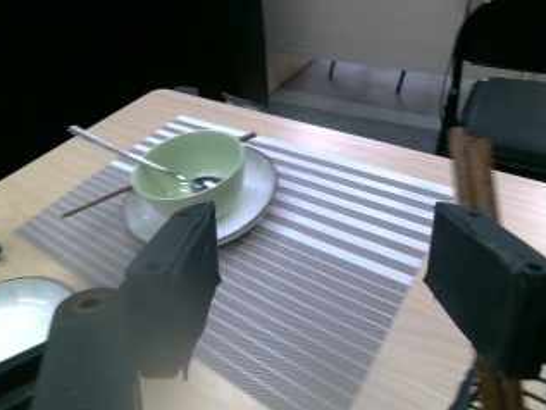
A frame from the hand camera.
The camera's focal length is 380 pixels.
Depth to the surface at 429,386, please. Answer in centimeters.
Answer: 27.5 cm
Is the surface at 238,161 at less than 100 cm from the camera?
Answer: yep
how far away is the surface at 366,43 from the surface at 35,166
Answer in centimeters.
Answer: 137.5 cm
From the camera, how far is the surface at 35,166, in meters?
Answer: 0.593 m
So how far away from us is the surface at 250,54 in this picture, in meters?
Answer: 1.513 m
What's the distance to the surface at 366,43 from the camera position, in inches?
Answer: 61.3 in
